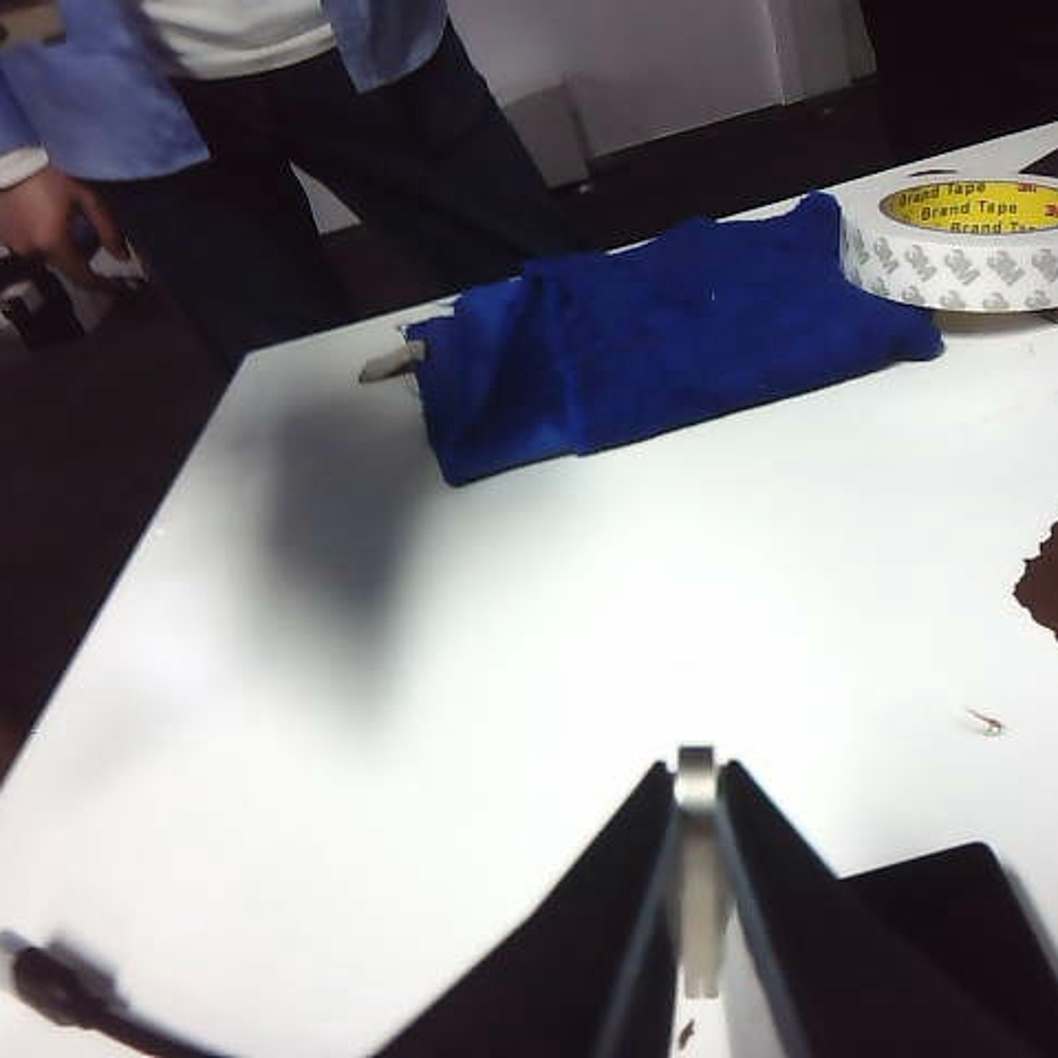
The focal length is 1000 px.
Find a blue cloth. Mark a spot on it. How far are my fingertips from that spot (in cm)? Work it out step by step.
Where the fingertips would meet: at (584, 917), depth ≈ 9.6 cm
Blue cloth: at (589, 353), depth ≈ 42.9 cm
Ahead = object depth − fingertip depth = 42.9 − 9.6 = 33.3 cm
Right of the fingertips ≈ -2.9 cm
Down from the fingertips ≈ -11.1 cm
Straight-line distance = √(ahead² + right² + down²) = √(33.3² + (-2.9)² + (-11.1)²) = 35.2 cm
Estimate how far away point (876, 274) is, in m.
0.402
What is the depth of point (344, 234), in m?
3.405
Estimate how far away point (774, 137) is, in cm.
354.9
